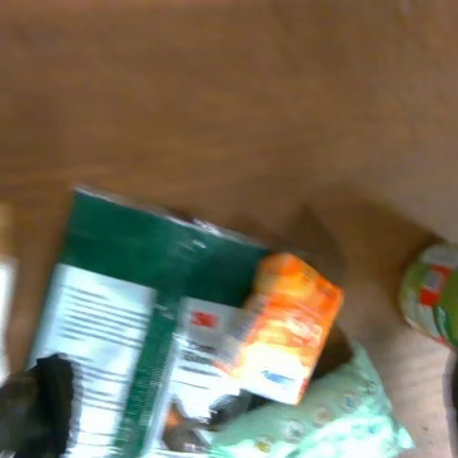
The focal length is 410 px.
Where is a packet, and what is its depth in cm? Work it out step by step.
Pixel: (275, 339)
Edge pixels: (252, 392), (306, 265)
Size in the image = sqrt((306 - 252)**2 + (392 - 265)**2) = 138 px
Actual size ~ 7.7 cm
Distance from the camera = focal length * actual size / size in the image = 410 * 7.7 / 138 = 22.9 cm
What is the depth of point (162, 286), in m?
0.235
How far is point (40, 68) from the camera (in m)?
0.218
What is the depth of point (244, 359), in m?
0.221
